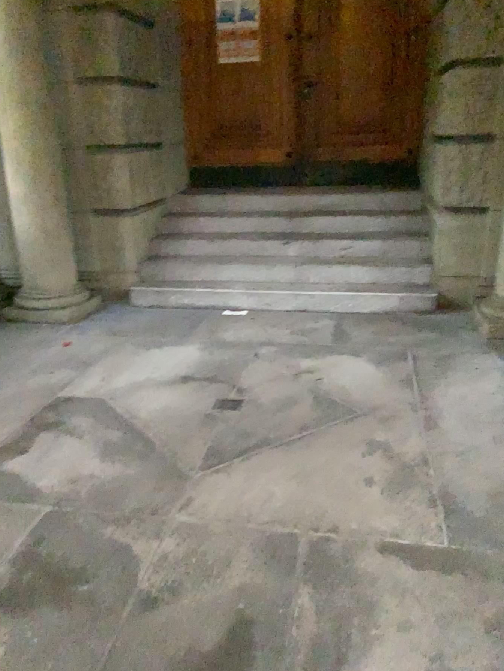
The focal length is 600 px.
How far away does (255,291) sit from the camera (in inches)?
193

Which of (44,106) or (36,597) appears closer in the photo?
(36,597)

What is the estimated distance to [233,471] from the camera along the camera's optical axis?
2563 millimetres

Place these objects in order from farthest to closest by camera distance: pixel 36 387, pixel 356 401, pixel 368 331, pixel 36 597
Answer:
pixel 368 331, pixel 36 387, pixel 356 401, pixel 36 597

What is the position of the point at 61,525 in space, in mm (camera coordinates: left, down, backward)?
(710, 708, -2235)

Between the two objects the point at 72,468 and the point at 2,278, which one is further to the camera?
the point at 2,278

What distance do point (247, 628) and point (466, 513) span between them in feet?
3.16

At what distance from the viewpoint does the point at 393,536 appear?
2.13m

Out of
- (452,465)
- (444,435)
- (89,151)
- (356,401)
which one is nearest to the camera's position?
(452,465)

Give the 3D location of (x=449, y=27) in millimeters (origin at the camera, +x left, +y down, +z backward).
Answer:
(-1446, -2251, -4332)

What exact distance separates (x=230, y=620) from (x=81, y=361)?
2398 millimetres

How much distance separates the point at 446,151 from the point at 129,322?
106 inches

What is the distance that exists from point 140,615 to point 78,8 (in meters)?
4.39

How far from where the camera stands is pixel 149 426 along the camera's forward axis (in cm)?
297

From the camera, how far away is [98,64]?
4583 mm

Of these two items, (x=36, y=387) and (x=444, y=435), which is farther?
(x=36, y=387)

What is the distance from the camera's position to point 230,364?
12.2 feet

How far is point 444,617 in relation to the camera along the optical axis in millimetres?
1769

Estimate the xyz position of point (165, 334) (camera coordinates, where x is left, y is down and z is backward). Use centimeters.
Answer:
(62, -1, -429)

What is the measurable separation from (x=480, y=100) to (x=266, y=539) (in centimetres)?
349

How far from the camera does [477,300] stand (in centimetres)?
444

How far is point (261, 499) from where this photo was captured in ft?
7.75

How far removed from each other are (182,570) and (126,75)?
4.02m
